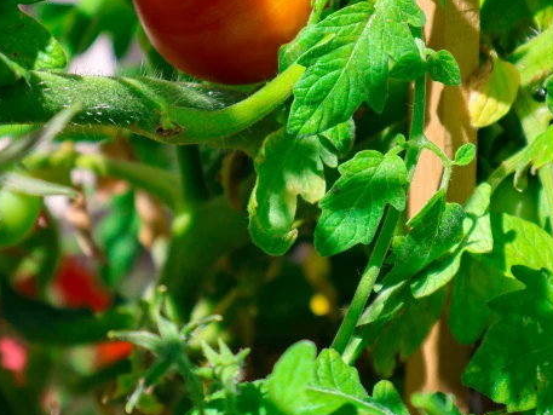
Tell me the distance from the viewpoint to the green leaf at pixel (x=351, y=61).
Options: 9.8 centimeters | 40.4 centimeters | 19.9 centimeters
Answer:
40.4 centimeters
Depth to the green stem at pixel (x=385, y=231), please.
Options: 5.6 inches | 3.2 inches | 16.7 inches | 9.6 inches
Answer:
16.7 inches
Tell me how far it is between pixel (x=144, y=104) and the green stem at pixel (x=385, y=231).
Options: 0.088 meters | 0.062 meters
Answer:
0.088 meters
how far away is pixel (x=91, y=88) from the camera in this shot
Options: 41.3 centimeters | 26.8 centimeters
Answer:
41.3 centimeters
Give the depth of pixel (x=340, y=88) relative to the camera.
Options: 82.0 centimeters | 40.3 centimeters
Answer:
40.3 centimeters
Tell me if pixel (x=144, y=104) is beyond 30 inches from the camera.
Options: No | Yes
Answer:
No
